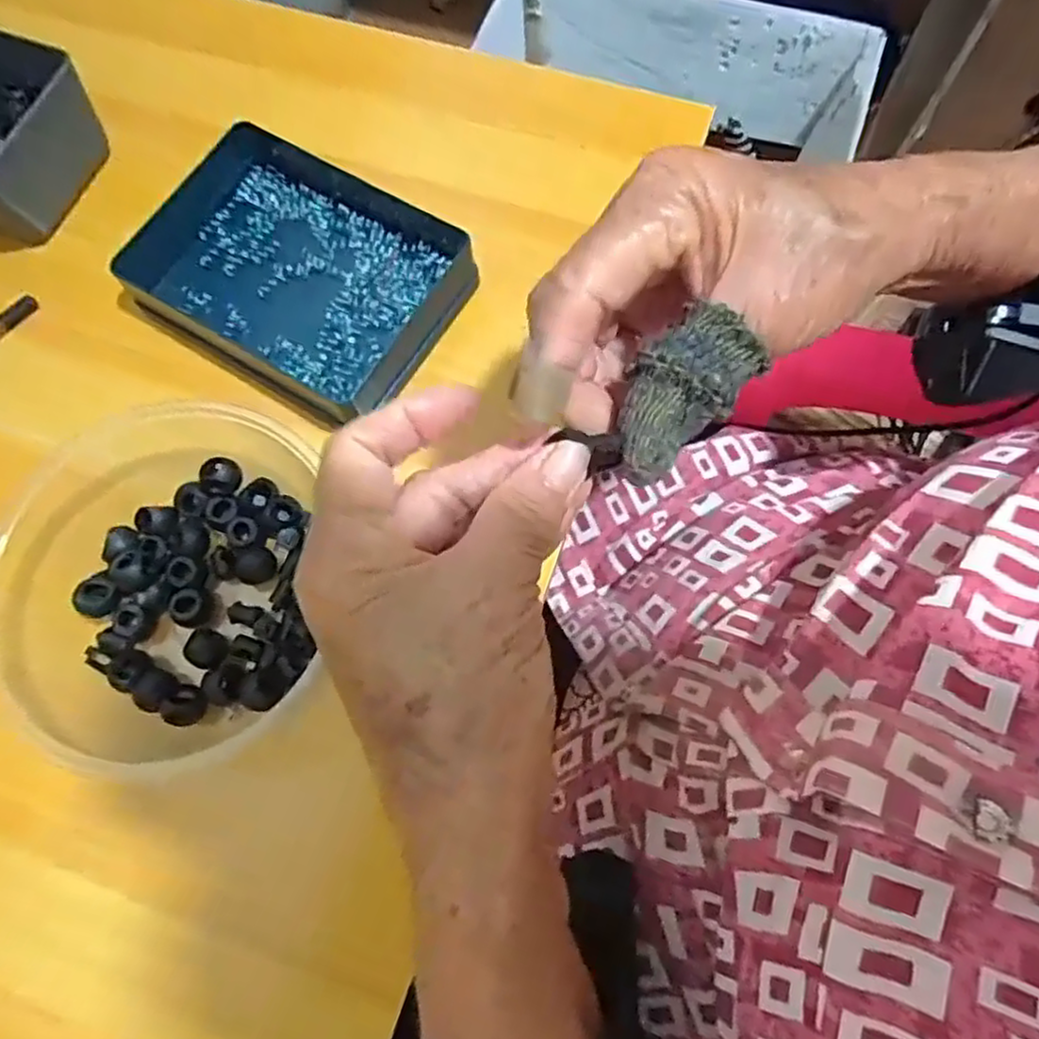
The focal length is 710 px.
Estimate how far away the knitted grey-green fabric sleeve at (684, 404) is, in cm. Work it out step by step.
Edges: (621, 464), (762, 342)
Actual size: about 5.7 cm
Size in the image = sqrt((762 - 621)^2 + (464 - 342)^2) = 186 px
Depth = focal length * actual size / size in the image = 710 * 5.7 / 186 = 21.8 cm
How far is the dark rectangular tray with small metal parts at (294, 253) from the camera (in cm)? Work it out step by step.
Edges: (169, 195), (429, 353)
Actual size: about 15.5 cm
Size in the image = sqrt((429 - 169)^2 + (353 - 195)^2) = 304 px
Depth = focal length * actual size / size in the image = 710 * 15.5 / 304 = 36.2 cm
